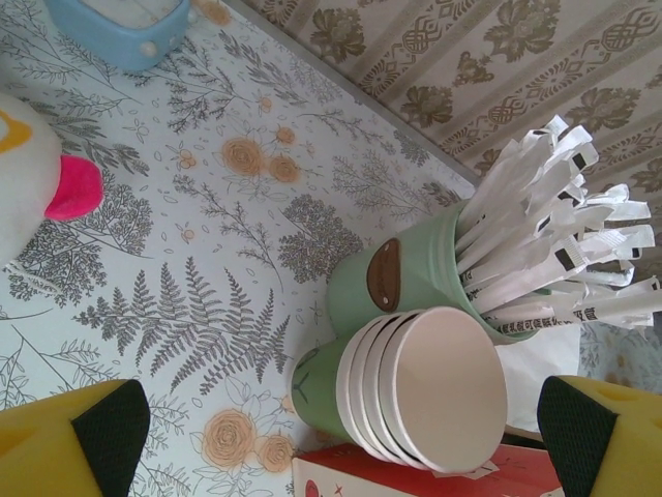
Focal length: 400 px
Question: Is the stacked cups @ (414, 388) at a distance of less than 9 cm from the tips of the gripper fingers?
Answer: no

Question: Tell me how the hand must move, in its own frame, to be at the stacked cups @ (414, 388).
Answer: 4.6 cm to the right; 10.9 cm down; 11.1 cm forward

